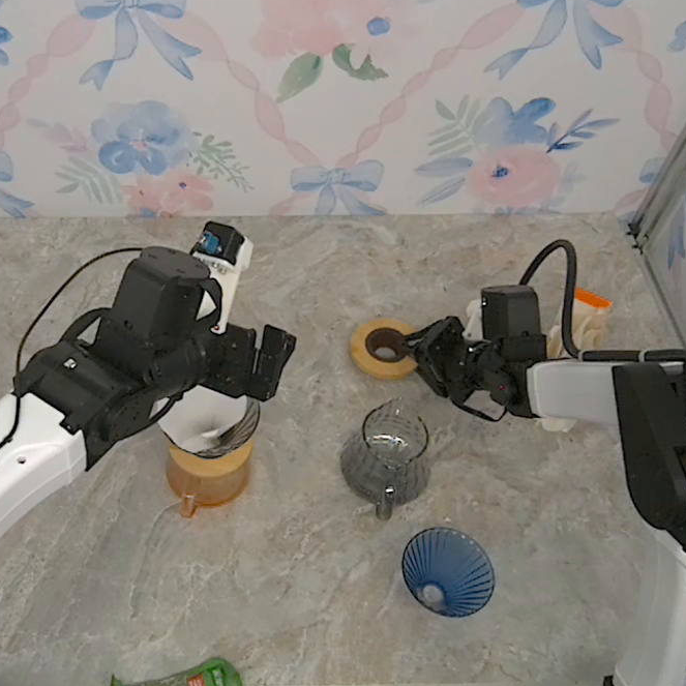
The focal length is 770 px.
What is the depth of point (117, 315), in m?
0.579
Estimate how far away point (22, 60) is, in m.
1.044
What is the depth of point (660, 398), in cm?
58.8
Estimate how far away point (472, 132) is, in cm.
114.1
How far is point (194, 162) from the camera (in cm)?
118.1
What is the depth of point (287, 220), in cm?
124.4
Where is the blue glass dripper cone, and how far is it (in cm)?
(448, 574), 84.7 cm
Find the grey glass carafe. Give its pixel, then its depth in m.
(387, 465), 0.881 m
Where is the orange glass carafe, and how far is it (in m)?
(196, 481), 0.879 m
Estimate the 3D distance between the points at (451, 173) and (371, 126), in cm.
16.5
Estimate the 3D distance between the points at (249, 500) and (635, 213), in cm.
80.5
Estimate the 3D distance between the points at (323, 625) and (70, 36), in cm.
78.8
